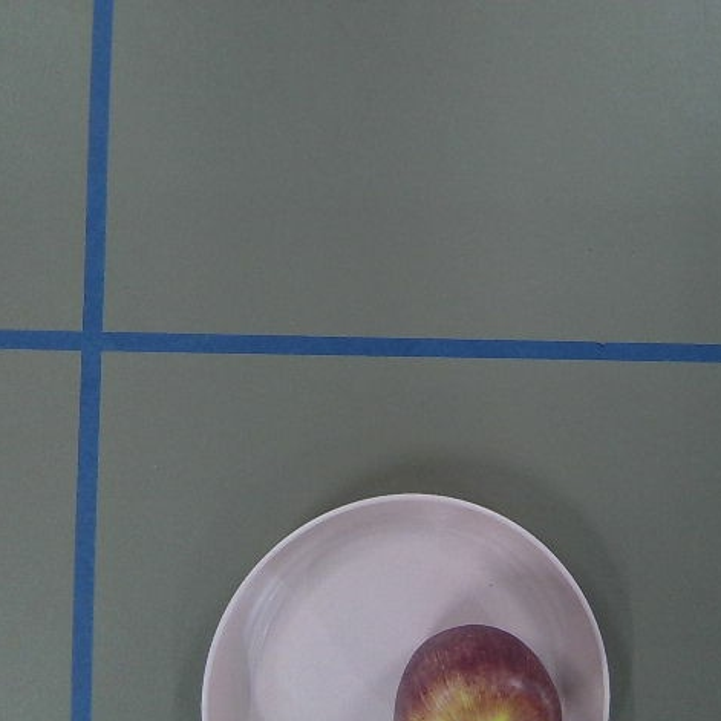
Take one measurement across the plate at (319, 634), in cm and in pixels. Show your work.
True span ≈ 18.1 cm
Edges: (224, 614), (591, 614)
Span in the image = 591 - 224 = 367 px
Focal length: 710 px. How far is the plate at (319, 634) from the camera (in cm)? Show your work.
Distance from the camera = focal length · true span / span in the image = 710 · 18.1 / 367 = 35.0 cm
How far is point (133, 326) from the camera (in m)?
0.372
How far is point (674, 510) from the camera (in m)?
0.388
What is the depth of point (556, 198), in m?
0.389
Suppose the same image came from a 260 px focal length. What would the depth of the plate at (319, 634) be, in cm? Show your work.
Distance from the camera = focal length · true span / span in the image = 260 · 18.1 / 367 = 12.8 cm
